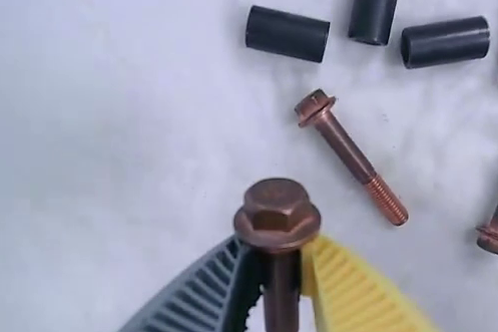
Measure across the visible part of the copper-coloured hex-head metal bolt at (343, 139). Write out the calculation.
Actual size ~ 6.6 cm
Opposite edges: (304, 98), (399, 200)
Size in pixels = sqrt((399 - 304)**2 + (200 - 98)**2) = 139 px
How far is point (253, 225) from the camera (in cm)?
10.7
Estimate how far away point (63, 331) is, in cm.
22.9
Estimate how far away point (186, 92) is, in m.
0.211
